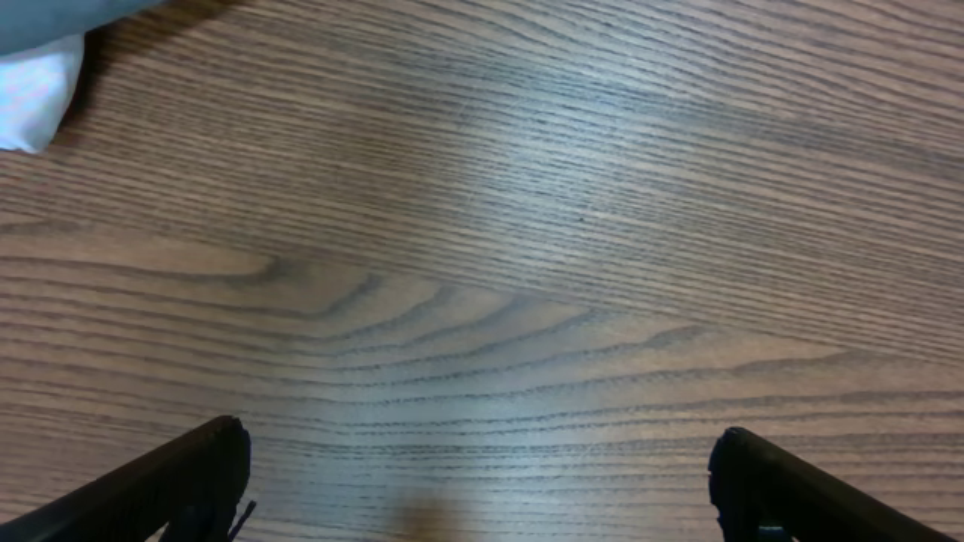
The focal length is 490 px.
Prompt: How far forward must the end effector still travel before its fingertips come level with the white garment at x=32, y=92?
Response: Roughly 3.8 inches

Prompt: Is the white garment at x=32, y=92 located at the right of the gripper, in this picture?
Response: No

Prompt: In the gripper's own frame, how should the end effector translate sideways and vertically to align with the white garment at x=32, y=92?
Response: 5.7 inches to the left / 2.2 inches up

